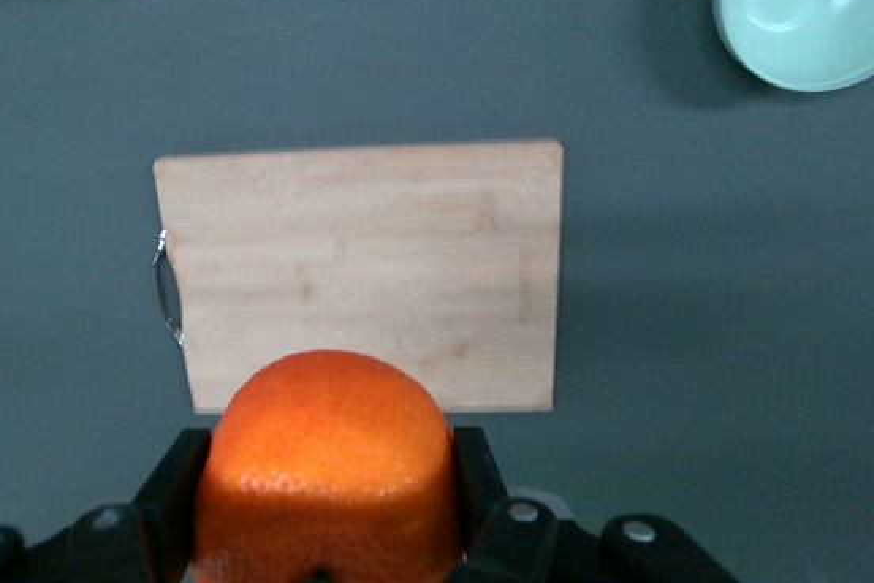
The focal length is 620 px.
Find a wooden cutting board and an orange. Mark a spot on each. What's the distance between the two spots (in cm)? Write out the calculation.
Wooden cutting board: pixel (410, 257), depth ≈ 51.3 cm
Orange: pixel (326, 518), depth ≈ 12.2 cm
Offset in the image plane ≈ 6.2 cm
Depth offset = 51.3 − 12.2 = 39.1 cm
Distance = √(offset in the image plane² + depth offset²) = √(6.2² + 39.1²) = 39.6 cm
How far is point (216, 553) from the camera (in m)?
0.126
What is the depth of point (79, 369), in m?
0.579
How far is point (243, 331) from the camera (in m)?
0.545
